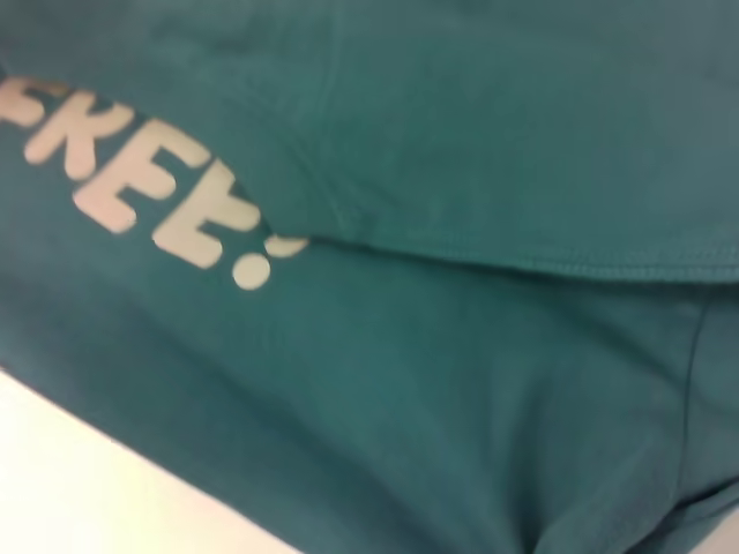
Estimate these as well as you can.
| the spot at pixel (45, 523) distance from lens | 0.248 m |
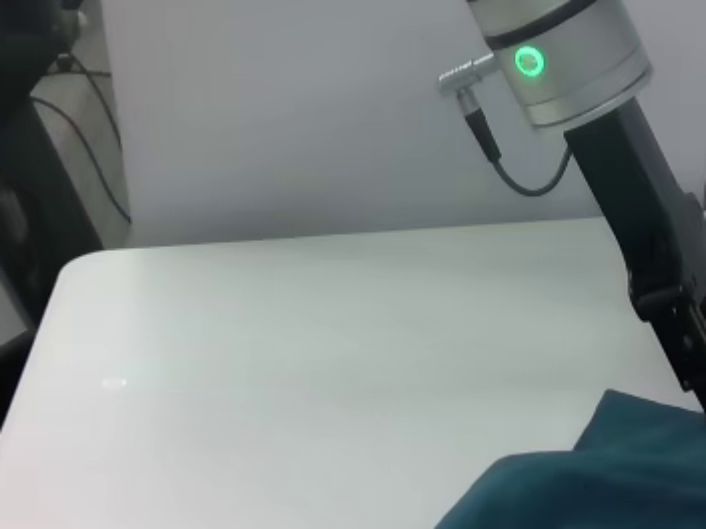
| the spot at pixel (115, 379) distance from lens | 0.656 m |
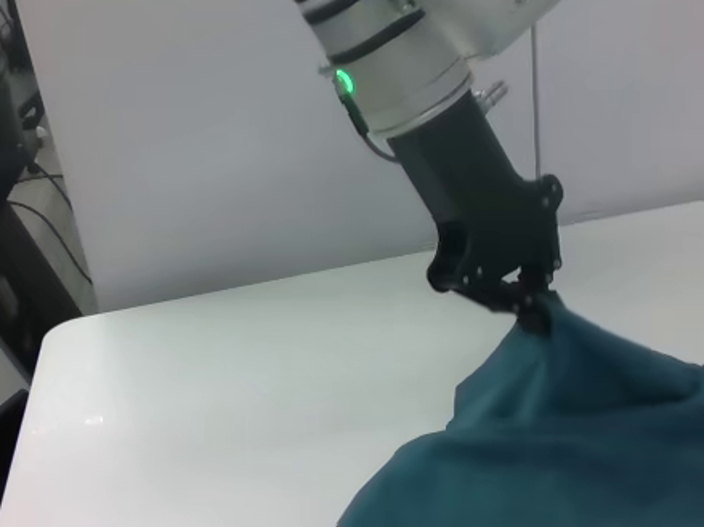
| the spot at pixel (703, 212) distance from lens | 0.818 m |
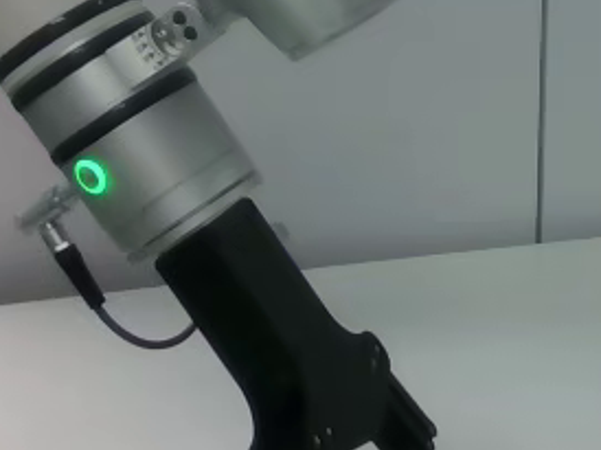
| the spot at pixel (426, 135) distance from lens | 0.814 m |
